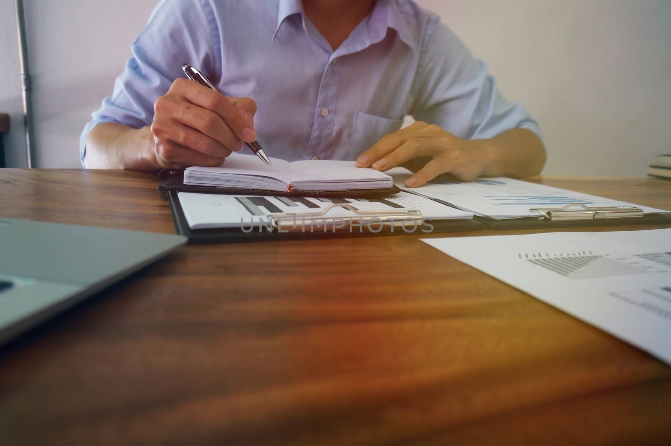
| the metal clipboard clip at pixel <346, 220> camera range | 0.324 m. |
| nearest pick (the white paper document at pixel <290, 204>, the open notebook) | The white paper document. |
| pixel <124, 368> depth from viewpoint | 0.175 m. |
